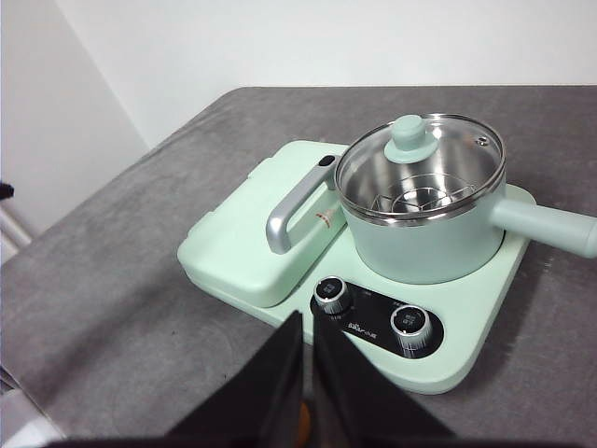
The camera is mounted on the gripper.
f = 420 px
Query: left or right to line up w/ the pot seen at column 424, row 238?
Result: right
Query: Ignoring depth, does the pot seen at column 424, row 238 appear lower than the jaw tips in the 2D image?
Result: no
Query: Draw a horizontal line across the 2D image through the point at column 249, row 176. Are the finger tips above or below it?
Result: below
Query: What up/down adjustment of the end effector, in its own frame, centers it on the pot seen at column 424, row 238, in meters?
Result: down by 0.073
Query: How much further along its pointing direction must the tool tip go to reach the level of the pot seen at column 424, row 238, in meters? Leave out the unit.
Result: 0.231
